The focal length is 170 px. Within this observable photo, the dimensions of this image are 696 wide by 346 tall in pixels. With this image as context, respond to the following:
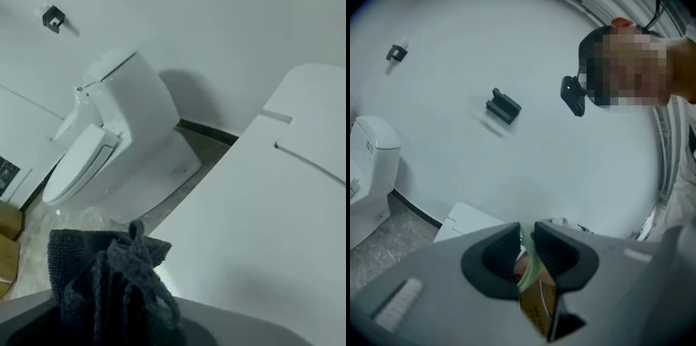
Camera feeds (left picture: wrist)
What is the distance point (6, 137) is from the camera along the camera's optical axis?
1.603 m

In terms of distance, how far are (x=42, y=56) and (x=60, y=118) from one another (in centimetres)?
82.2

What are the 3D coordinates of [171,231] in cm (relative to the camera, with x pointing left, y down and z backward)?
(0.0, 7.6, -22.8)

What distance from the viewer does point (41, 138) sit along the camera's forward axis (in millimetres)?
1873

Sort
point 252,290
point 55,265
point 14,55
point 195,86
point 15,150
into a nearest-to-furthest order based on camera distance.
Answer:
point 55,265 < point 252,290 < point 195,86 < point 14,55 < point 15,150

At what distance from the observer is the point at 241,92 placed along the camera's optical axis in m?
0.623

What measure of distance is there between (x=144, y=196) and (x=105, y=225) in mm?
386

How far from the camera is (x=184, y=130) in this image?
1254mm

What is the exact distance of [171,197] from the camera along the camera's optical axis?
3.134ft

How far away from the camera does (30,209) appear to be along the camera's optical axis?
1.825m

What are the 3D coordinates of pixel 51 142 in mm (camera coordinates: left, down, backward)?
(1590, -484, -1963)

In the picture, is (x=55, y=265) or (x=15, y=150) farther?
(x=15, y=150)

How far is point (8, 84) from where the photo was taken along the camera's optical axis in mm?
1423

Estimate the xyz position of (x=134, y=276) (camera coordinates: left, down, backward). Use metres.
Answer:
(0.014, 0.044, -0.065)

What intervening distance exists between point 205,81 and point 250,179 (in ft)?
2.000

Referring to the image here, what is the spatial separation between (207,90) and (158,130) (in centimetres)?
28.1

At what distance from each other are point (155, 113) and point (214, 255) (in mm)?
563

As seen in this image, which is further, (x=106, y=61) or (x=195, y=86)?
(x=195, y=86)

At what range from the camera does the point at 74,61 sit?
173.3 cm

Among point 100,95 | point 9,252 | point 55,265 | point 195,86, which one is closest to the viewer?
point 55,265

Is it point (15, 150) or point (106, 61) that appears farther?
point (15, 150)

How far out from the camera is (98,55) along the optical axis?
1.122 metres

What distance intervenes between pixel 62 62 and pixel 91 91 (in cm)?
166.2
